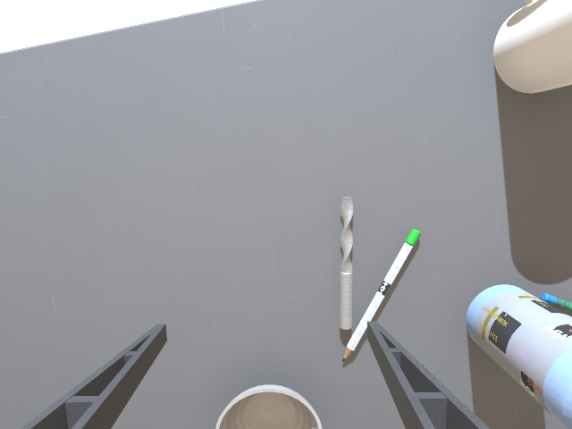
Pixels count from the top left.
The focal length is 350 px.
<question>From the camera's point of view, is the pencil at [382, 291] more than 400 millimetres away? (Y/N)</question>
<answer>N.</answer>
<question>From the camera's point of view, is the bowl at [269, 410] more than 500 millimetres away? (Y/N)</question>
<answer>N.</answer>
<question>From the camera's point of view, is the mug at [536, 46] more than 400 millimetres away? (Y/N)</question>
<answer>N.</answer>
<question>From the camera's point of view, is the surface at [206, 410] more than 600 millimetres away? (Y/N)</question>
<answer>N.</answer>
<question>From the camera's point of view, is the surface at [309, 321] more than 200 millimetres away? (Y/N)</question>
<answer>Y.</answer>
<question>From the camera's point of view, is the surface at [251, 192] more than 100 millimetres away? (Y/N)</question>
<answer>Y.</answer>
